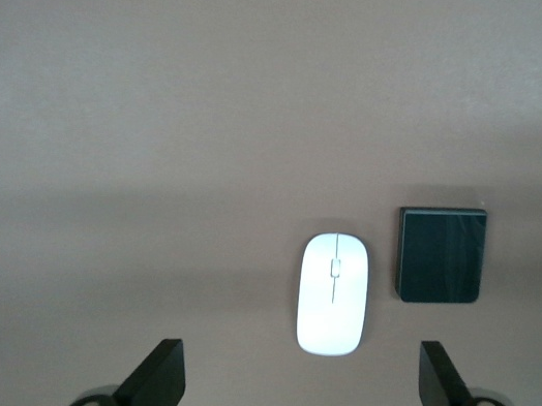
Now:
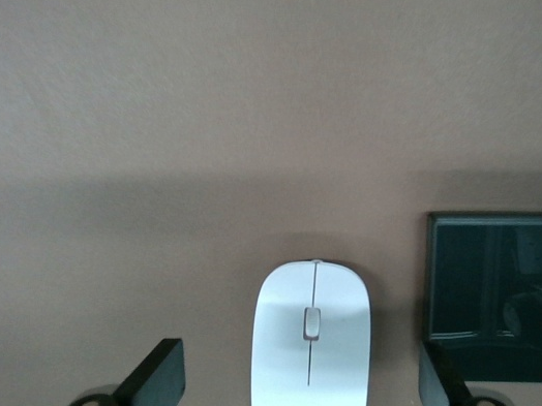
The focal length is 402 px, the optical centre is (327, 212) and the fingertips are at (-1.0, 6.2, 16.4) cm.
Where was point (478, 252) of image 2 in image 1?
[427, 230]
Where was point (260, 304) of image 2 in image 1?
[305, 257]
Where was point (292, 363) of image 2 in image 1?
[323, 290]
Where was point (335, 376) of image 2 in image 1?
[347, 298]
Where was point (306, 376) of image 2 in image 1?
[331, 298]
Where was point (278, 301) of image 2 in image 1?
[316, 255]
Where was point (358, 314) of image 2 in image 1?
[361, 264]
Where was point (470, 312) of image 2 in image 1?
[422, 267]
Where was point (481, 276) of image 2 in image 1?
[428, 244]
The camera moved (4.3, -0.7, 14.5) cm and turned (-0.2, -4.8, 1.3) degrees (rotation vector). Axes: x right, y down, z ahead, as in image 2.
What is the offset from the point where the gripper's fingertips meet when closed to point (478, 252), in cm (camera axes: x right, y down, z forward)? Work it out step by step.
Same point in image 1: (427, 230)
Lens distortion: small
With the camera's turn undone = (427, 230) rotated by (0.2, 4.8, -1.3) degrees = (464, 226)
Disparity in y = 226 - 252 = -26 px
Pixels from centre = 226 - 212 = 14 px
Depth = (focal length · move down - pixels from centre · move ahead) / disparity = (402 · (-0.7) - 14 · 14.5) / (-26) = (-281.4 - 203) / (-26) = -484.4 / (-26) = 18.6 cm
Right of the camera = (x - centre x) · depth / focal length = (478 - 327) · 18.6 / 402 = 7.0 cm
Down from the camera = (y - centre y) · depth / focal length = (252 - 212) · 18.6 / 402 = 1.9 cm
Offset = (right, down, depth) - fingertips = (7.0, 1.9, 18.6) - (-1.0, 6.2, 16.4) = (8.0, -4.3, 2.2) cm
If I closed now, would that point be between the fingertips? no
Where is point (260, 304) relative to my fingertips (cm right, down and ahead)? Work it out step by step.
Same point in image 1: (305, 257)
Lens distortion: small
With the camera's turn undone = (305, 257) rotated by (0.2, 4.8, -1.3) degrees = (340, 256)
Disparity in x = 340 - 260 = 80 px
Pixels from centre = 340 - 327 = 13 px
Depth = (focal length · move right - pixels from centre · move ahead) / disparity = (402 · 4.3 - 13 · 14.5) / 80 = (1728.6 - 188.5) / 80 = 1540.1 / 80 = 19.3 cm
Right of the camera = (x - centre x) · depth / focal length = (260 - 327) · 19.3 / 402 = -3.2 cm
Down from the camera = (y - centre y) · depth / focal length = (304 - 212) · 19.3 / 402 = 4.4 cm
Offset = (right, down, depth) - fingertips = (-3.2, 4.4, 19.3) - (-1.0, 6.2, 16.4) = (-2.2, -1.8, 2.9) cm
If I closed now, would that point be between the fingertips? no
